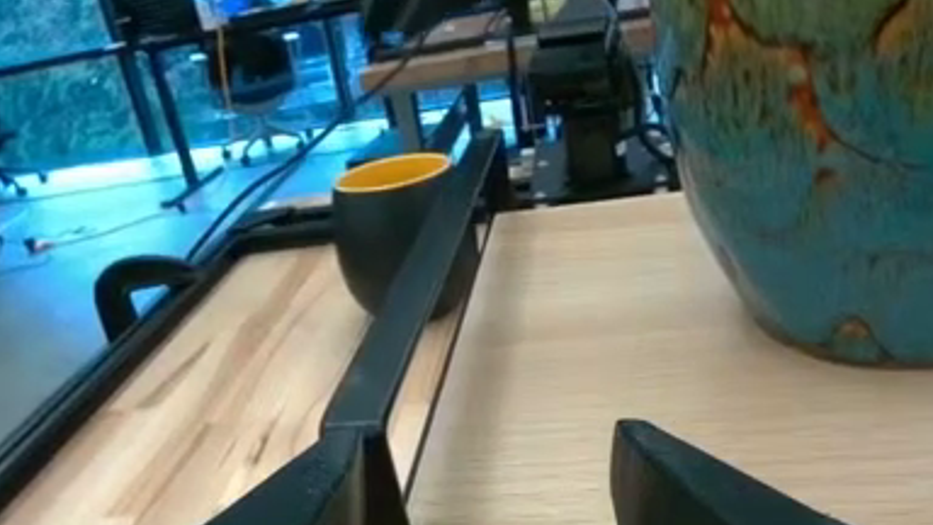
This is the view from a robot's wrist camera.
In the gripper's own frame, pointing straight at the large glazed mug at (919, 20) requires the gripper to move up.
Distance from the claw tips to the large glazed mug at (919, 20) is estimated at 3.6 inches.
